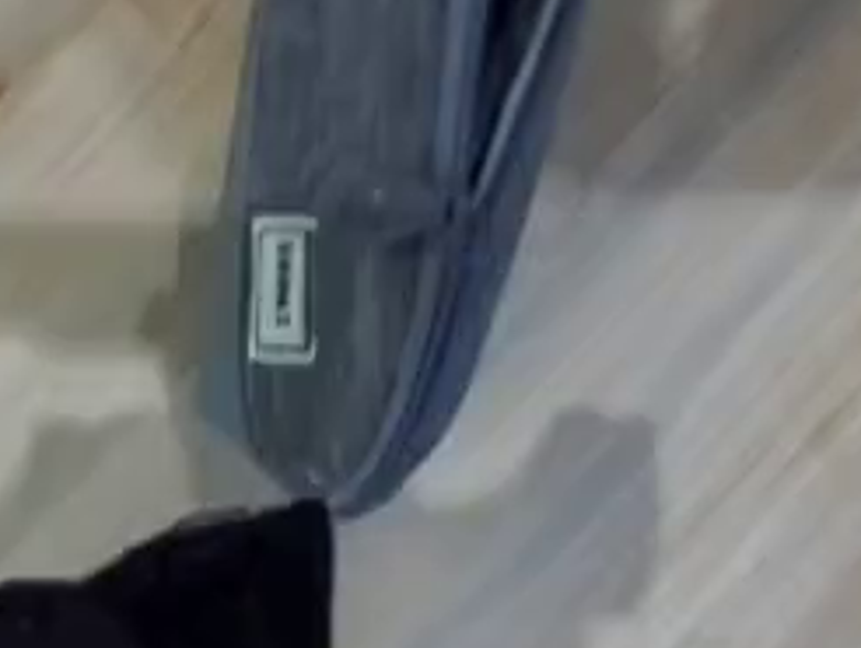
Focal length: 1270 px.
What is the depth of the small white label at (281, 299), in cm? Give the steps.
Real size ≈ 3.7 cm
Edge pixels: (280, 363), (284, 216)
Size in the image = √((284 − 280)² + (363 − 216)²) = 147 px
Depth = focal length × real size / size in the image = 1270 × 3.7 / 147 = 32.0 cm
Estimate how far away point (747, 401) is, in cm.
40.5
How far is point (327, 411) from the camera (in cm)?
31.5
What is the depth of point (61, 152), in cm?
35.8
